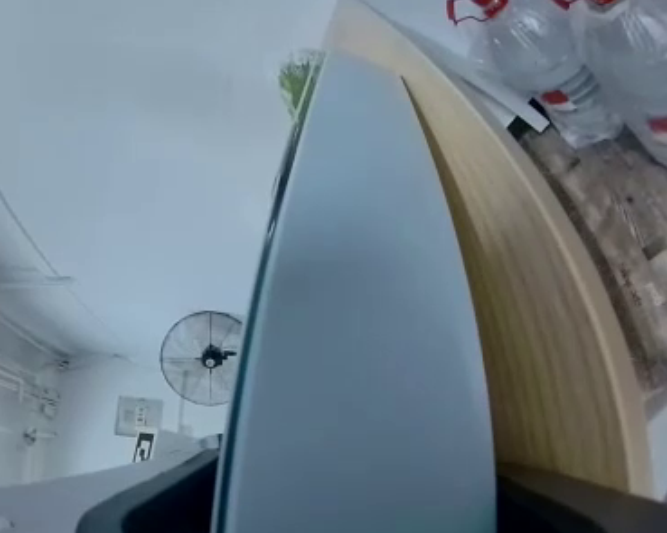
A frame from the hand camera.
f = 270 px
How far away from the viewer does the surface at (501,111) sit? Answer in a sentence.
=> The scene depth at the surface at (501,111) is 0.82 m.
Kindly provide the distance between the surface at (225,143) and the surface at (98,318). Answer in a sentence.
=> A straight line from the surface at (225,143) to the surface at (98,318) would be 2.14 m long.
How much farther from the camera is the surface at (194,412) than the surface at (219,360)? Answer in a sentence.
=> Seen from the camera, the surface at (194,412) lies further off than the surface at (219,360) by about 0.41 m.
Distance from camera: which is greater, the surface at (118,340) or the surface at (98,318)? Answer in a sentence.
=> Between the surface at (98,318) and the surface at (118,340), the one that lies farther from the camera is the surface at (118,340).
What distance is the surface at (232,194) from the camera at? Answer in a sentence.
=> The range from the camera to the surface at (232,194) is 1.10 m.
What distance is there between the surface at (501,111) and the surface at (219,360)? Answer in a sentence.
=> Measured in 3D, the distance from the surface at (501,111) to the surface at (219,360) is 2.41 m.
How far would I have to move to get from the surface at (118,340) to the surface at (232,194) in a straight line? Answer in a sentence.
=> Measured in 3D, the distance from the surface at (118,340) to the surface at (232,194) is 2.40 m.
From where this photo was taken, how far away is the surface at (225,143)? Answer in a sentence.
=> In this image, the depth of the surface at (225,143) is roughly 0.91 m.
